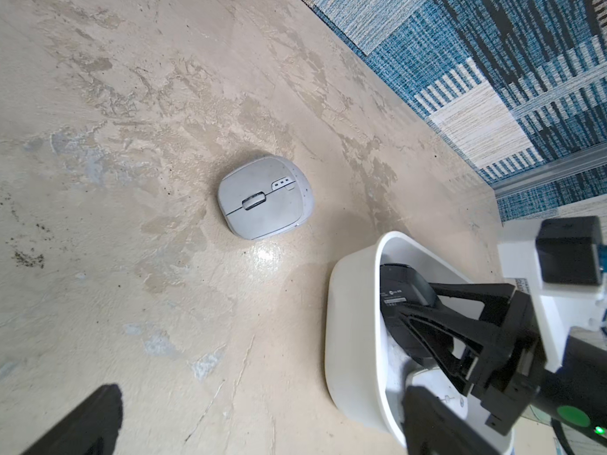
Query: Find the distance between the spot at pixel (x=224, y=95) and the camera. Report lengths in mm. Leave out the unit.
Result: 269
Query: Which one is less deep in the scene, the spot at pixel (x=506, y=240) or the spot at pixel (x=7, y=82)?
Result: spot at pixel (x=7, y=82)
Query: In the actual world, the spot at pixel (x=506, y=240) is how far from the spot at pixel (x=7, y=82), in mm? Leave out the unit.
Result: 320
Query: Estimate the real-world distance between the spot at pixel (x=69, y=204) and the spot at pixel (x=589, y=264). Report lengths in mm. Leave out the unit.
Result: 300
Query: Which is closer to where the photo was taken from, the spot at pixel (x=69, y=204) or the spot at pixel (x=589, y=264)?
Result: spot at pixel (x=69, y=204)
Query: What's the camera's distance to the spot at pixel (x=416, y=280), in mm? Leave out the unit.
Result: 282
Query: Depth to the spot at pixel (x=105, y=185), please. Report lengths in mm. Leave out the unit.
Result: 175
